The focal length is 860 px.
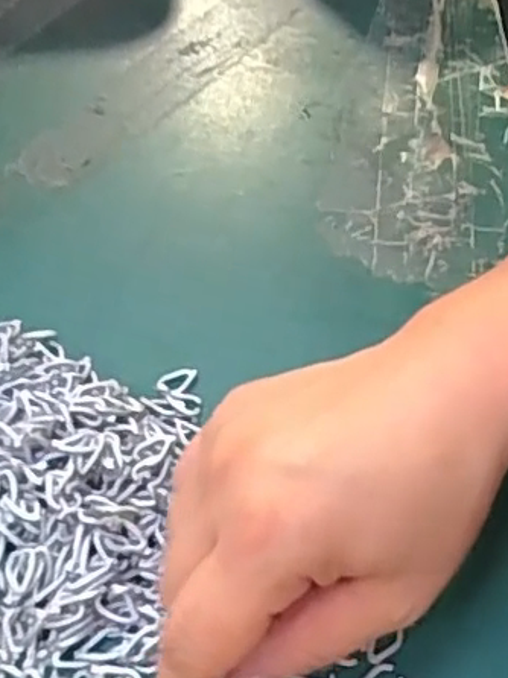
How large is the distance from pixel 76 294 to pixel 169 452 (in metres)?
0.092

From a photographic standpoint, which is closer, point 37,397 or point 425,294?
point 37,397

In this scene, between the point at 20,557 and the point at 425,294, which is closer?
the point at 20,557

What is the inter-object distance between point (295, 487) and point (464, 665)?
9.3 centimetres

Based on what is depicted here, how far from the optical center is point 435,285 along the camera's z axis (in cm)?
35.4

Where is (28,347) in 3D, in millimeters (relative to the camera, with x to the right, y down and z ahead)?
(-81, 2, 333)

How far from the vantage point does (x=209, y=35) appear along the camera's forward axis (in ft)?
1.554

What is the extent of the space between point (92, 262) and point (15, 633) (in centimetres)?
15.2

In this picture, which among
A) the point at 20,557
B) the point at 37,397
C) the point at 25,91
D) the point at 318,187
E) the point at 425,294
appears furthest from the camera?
the point at 25,91

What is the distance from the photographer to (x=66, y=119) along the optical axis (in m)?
0.428

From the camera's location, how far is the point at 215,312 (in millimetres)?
347

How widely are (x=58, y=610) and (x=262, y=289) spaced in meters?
0.145

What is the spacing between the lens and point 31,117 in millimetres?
429

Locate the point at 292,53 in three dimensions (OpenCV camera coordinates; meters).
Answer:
(0.022, -0.156, 0.463)

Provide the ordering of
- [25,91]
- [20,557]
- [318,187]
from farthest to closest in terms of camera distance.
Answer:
[25,91]
[318,187]
[20,557]

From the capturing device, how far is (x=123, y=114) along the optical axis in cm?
42.7

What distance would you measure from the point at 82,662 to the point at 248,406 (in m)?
0.092

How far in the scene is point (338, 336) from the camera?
1.108ft

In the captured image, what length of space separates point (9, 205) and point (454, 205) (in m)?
0.197

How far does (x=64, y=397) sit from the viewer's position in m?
0.311

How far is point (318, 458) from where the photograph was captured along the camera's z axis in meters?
0.215

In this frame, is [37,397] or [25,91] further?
[25,91]

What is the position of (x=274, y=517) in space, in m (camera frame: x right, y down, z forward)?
(0.006, 0.042, 0.208)
